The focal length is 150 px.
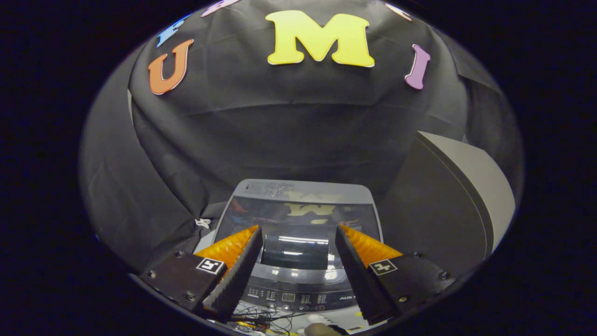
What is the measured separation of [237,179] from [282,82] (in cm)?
62.0

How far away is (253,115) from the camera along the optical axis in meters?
0.53

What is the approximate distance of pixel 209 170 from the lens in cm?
73.6

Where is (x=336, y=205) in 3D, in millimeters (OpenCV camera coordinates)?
(78, 94, 332)

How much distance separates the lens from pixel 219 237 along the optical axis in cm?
25.9

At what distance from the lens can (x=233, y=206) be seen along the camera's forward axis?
1.103 ft

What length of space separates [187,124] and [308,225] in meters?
0.70

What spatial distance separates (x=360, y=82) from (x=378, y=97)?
10.7 cm

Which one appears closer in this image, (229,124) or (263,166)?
(229,124)

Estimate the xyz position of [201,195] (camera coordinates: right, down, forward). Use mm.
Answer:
(-722, 211, 882)

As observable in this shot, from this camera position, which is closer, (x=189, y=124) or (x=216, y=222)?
(x=189, y=124)

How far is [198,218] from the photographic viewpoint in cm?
90.1

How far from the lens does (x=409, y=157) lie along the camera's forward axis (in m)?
0.26

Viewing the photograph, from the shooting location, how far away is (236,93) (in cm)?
44.8

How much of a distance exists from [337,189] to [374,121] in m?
0.42

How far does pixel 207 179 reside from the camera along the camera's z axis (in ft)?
2.59

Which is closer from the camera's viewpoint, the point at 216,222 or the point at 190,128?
the point at 190,128

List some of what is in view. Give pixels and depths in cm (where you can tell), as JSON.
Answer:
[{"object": "large grey curved box", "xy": [457, 200]}, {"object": "small grey top-loading washing machine", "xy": [298, 219], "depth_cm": 31.6}, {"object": "control panel", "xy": [298, 294]}]
